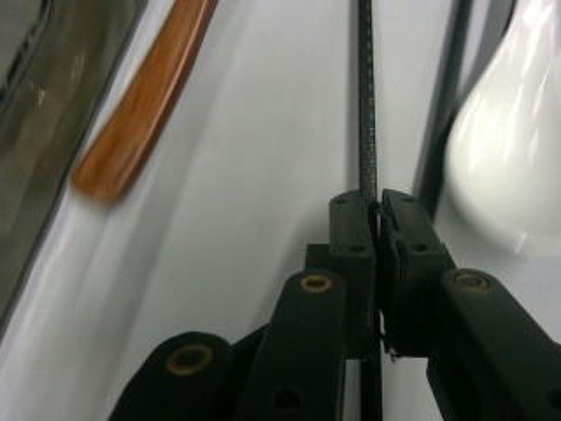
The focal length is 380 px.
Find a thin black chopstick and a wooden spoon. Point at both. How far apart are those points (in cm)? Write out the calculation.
Thin black chopstick: pixel (367, 106), depth ~ 12.3 cm
Wooden spoon: pixel (142, 97), depth ~ 11.7 cm
Gap in the image plane ~ 7.0 cm
Depth gap = 12.3 - 11.7 = 0.6 cm
Straight-line distance = sqrt(gap in the image plane**2 + depth gap**2) = sqrt(7.0**2 + 0.6**2) = 7.0 cm
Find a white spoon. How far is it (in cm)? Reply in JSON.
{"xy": [525, 165], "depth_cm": 11.2}
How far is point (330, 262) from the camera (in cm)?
7.6
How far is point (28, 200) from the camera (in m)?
0.104
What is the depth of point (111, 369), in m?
0.108
